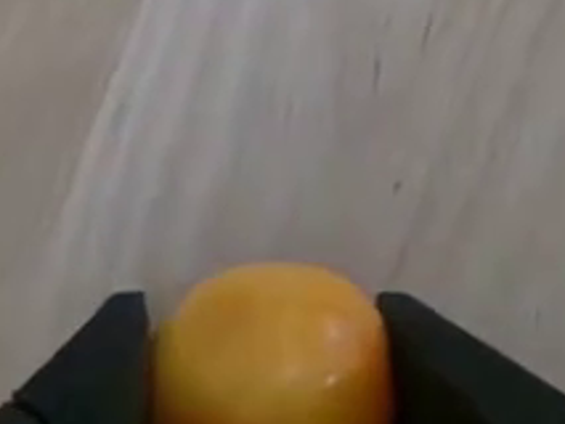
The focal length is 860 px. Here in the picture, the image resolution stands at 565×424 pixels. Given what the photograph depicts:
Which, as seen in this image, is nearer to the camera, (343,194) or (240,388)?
(240,388)

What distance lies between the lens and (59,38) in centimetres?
12.0

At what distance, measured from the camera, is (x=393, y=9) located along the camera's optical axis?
12.5cm

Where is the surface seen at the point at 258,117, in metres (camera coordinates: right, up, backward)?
(-0.004, 0.013, -0.121)

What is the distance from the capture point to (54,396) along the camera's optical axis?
76 mm

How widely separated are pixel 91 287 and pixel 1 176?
0.066ft

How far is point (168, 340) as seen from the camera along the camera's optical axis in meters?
0.095

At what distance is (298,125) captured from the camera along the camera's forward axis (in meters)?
0.121

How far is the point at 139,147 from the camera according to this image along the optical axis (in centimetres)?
11.9

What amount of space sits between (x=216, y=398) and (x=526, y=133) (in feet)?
0.199

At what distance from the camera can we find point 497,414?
3.06 inches

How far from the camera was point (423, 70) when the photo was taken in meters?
0.124

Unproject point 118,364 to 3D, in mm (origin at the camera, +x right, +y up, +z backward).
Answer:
(-16, -15, -83)

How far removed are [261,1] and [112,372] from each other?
0.063m

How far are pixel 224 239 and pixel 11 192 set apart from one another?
0.030 m

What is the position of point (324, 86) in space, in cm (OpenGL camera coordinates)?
(0.6, 1.8, -12.2)

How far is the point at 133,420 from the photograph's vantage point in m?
0.080

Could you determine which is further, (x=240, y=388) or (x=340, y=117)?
(x=340, y=117)
